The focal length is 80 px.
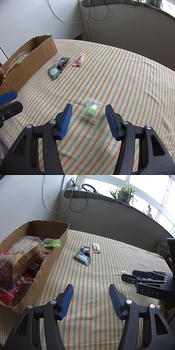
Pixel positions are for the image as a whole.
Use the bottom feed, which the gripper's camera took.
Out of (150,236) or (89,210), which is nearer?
(89,210)

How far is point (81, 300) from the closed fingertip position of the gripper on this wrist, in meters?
0.04

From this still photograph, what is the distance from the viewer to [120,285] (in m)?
0.19

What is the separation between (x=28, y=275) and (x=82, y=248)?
16.9 centimetres

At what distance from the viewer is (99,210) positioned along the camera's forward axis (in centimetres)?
57.5

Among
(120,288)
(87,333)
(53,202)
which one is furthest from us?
(53,202)

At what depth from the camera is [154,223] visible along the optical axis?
0.56m

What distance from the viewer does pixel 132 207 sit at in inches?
20.23

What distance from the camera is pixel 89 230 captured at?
0.70 m

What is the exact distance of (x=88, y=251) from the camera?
0.795 ft

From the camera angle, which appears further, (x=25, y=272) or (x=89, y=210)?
(x=89, y=210)

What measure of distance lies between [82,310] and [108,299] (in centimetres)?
6.0

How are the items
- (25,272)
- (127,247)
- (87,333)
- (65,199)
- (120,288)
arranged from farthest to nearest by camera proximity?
1. (65,199)
2. (127,247)
3. (120,288)
4. (25,272)
5. (87,333)

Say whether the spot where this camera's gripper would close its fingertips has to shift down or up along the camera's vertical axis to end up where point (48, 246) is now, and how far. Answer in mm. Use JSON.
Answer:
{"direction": "up", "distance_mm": 68}

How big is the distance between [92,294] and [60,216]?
0.70 m

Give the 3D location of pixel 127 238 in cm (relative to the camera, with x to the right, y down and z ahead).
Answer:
(38.3, -24.1, 71.7)

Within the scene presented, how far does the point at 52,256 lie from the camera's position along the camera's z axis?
158mm

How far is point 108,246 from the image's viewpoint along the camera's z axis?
300mm

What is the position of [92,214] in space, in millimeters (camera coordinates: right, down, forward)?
(39, -395, 602)

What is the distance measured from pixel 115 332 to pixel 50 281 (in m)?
0.17

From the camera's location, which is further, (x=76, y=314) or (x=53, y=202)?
(x=53, y=202)

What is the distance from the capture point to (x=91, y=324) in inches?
4.66

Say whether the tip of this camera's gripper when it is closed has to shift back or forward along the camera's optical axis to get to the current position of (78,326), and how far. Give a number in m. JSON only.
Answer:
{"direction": "back", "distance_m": 0.018}

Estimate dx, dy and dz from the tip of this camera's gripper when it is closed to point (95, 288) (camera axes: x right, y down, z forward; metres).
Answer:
(0.012, 0.019, 0.044)

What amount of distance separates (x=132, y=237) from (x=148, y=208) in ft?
1.51

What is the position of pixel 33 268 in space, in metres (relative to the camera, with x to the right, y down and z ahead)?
(-0.116, 0.011, 0.150)
